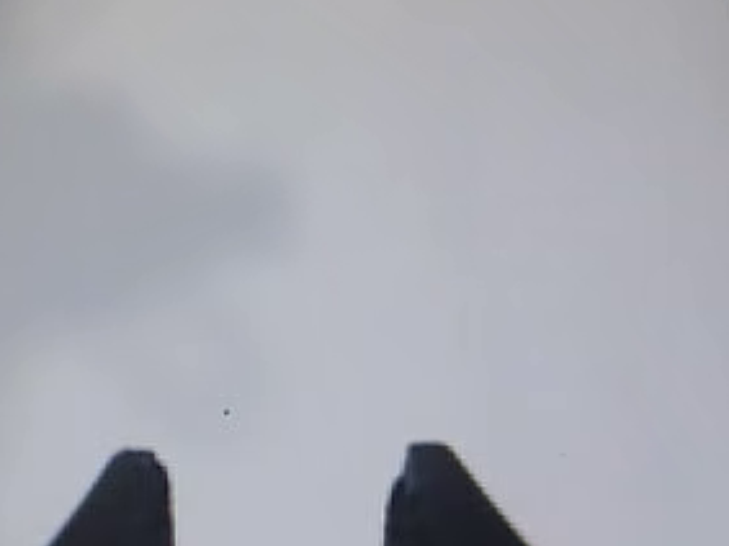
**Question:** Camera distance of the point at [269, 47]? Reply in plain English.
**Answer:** The point at [269, 47] appears at a camera distance of 0.398 m.

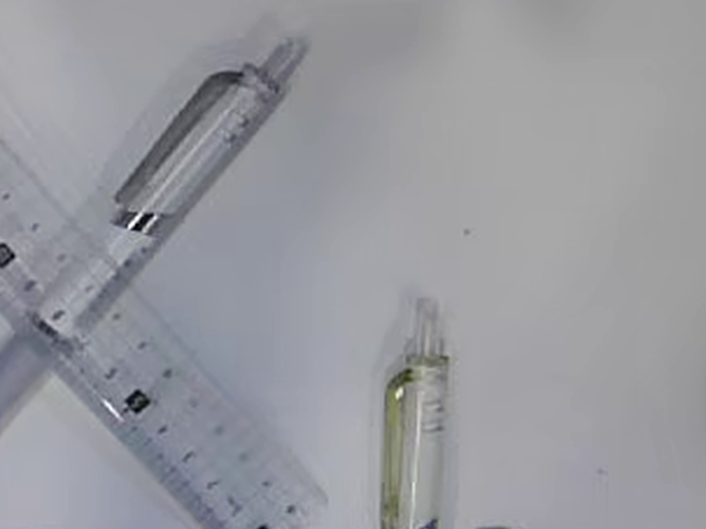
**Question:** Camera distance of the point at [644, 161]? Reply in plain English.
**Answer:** The point at [644, 161] appears at a camera distance of 0.309 m.

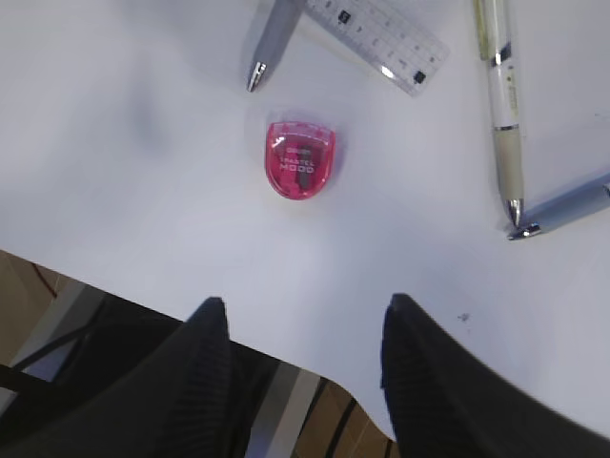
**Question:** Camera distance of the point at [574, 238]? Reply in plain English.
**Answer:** The point at [574, 238] appears at a camera distance of 0.264 m.

